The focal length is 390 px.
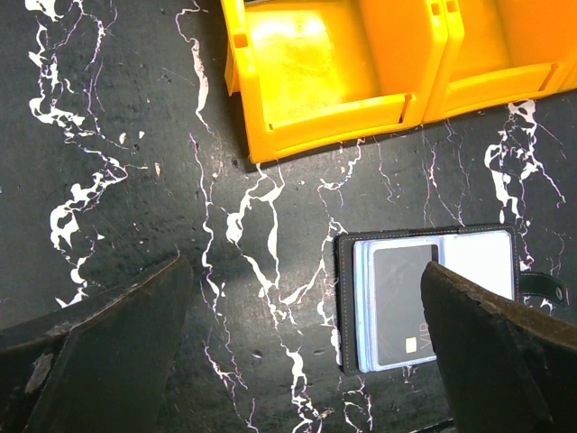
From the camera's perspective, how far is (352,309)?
0.281 m

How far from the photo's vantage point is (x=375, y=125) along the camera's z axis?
0.254 meters

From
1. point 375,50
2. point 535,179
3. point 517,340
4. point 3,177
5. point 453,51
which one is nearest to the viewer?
point 517,340

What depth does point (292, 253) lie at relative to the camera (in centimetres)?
27.9

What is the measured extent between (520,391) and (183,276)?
0.110 m

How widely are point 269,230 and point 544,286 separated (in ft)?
0.748

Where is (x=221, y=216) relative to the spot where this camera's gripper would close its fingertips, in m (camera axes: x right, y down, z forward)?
(-0.051, -0.019, 0.121)

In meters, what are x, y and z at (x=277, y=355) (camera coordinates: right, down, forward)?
(-0.008, 0.100, 0.278)

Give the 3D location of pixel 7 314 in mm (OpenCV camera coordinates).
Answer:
(-172, 60, 245)

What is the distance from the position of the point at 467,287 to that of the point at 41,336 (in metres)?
0.104

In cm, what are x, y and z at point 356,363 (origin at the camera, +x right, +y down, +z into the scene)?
(5.1, 10.9, 28.5)

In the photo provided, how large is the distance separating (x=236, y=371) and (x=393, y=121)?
0.664ft

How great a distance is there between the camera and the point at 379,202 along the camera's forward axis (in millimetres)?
292

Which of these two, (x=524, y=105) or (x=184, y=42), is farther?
(x=524, y=105)

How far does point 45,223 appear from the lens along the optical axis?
24.9 cm

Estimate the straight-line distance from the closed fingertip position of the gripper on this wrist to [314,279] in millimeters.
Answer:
137

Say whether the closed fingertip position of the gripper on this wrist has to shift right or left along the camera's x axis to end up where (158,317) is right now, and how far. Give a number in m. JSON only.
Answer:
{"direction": "left", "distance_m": 0.045}

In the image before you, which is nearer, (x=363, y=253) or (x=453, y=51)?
(x=453, y=51)

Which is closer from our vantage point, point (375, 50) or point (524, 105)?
point (375, 50)

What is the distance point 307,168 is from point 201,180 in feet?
0.245

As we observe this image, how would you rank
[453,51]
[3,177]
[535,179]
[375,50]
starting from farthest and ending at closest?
1. [535,179]
2. [375,50]
3. [3,177]
4. [453,51]

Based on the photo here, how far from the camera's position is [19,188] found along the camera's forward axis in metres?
0.246

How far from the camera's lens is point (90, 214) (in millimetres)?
254

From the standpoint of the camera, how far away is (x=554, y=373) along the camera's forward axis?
0.065 meters

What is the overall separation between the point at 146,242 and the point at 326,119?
5.54 inches

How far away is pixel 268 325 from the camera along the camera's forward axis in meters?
0.277

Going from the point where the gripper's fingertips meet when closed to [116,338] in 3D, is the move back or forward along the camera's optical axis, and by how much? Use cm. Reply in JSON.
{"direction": "back", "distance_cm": 5.5}
